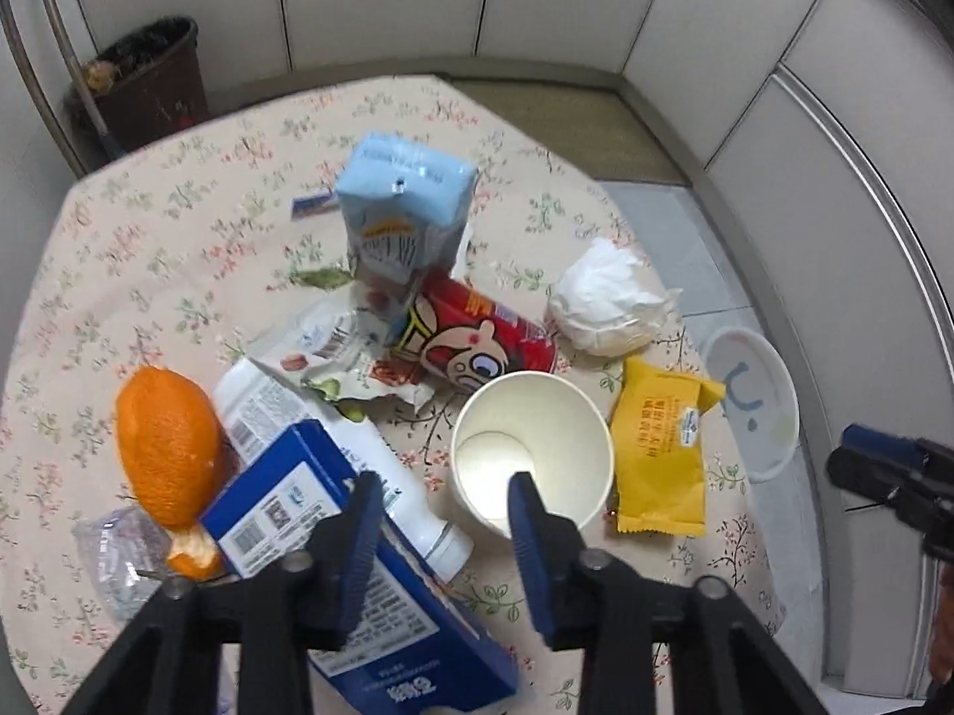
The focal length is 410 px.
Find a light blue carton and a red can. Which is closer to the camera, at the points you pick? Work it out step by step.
Light blue carton: pixel (405, 215), depth ≈ 14.6 cm
Red can: pixel (477, 344), depth ≈ 20.0 cm
Comparison: 14.6 < 20.0
Answer: light blue carton
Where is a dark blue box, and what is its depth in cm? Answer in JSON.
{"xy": [404, 620], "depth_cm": 15.1}
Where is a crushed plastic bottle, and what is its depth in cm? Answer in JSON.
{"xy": [118, 555], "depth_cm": 18.9}
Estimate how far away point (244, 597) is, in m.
0.071
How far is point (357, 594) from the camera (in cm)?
8.0
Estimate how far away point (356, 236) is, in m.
0.177
